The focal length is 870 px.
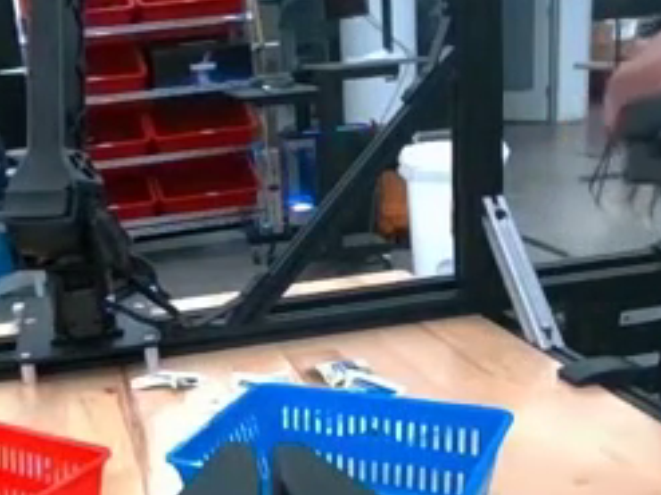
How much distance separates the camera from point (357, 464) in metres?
0.49

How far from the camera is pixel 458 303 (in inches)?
33.09

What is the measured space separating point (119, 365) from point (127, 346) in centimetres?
2.0

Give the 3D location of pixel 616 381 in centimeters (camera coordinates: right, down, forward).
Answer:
(20.4, 9.9, 66.0)

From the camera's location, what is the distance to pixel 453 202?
82.9 cm

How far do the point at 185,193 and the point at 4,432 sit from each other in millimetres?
2904

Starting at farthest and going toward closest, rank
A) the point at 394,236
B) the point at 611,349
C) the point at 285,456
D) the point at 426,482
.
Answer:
the point at 394,236, the point at 611,349, the point at 426,482, the point at 285,456

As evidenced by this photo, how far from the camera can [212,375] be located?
2.328 ft

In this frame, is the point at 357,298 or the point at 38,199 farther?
the point at 357,298

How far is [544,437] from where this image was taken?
22.61 inches

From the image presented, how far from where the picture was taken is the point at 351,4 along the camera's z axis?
11.445ft

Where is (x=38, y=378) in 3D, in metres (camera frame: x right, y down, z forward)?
(-0.254, 0.113, 0.722)

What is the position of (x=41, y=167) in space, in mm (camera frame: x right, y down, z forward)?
(-235, -66, 686)

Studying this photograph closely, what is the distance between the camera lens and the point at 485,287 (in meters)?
0.84

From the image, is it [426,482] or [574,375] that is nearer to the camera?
[426,482]

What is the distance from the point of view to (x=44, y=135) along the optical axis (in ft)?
2.27

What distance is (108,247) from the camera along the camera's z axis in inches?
28.86

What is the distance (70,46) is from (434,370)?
0.40m

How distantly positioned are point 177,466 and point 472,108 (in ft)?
1.61

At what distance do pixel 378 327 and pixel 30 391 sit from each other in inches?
12.80

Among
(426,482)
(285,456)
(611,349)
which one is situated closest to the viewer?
(285,456)

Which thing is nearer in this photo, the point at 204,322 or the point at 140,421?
the point at 140,421

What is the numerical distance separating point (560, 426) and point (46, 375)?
421mm
